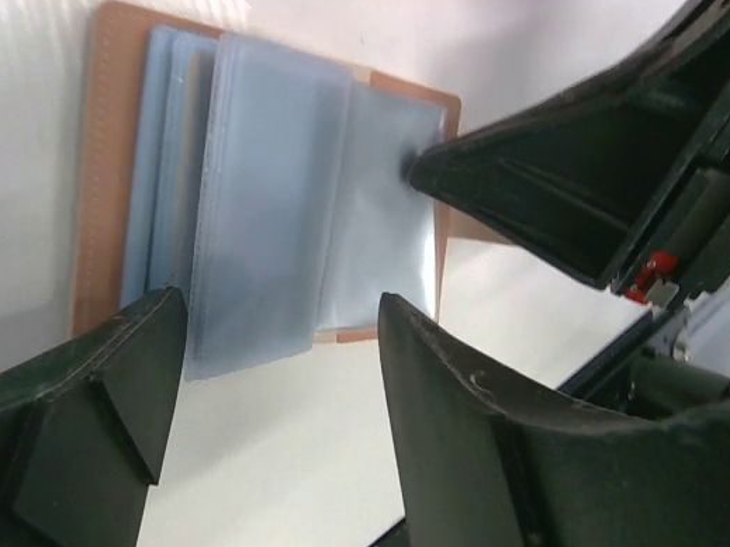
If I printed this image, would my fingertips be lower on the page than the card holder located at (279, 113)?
yes

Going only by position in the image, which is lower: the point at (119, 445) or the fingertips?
the point at (119, 445)

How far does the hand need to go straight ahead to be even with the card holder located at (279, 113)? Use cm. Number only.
5.4

